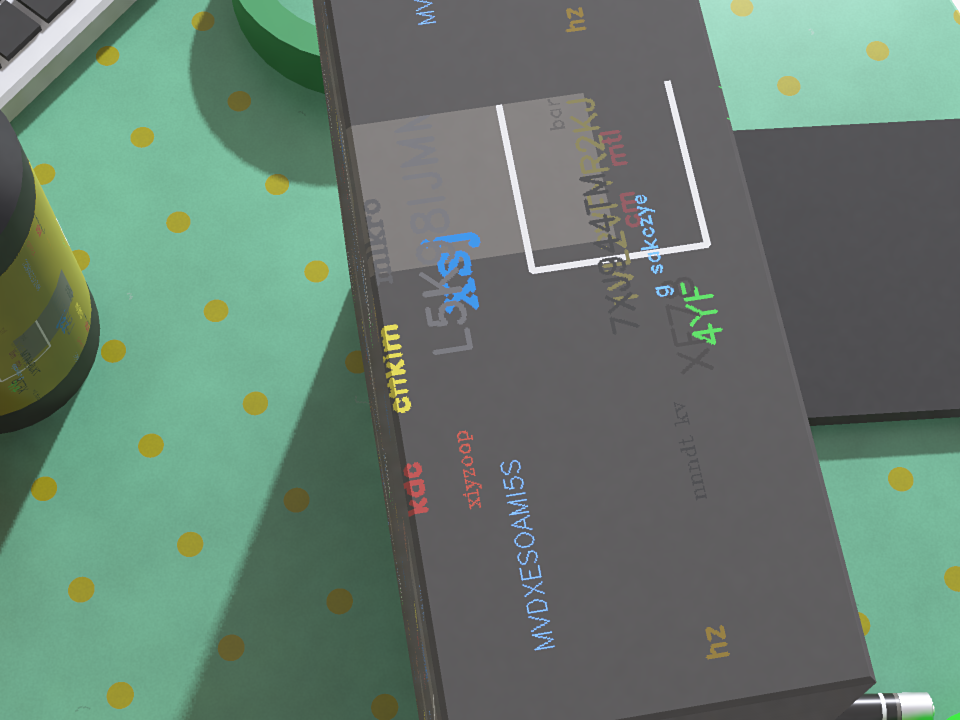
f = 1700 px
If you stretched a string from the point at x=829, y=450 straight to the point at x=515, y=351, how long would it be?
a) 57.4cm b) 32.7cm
b
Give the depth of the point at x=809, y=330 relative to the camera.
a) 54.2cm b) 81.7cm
a
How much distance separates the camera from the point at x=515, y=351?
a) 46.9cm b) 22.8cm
b
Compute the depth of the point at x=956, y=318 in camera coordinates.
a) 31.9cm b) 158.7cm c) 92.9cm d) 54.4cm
d
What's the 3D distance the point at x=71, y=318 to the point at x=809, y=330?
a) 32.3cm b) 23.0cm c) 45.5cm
b
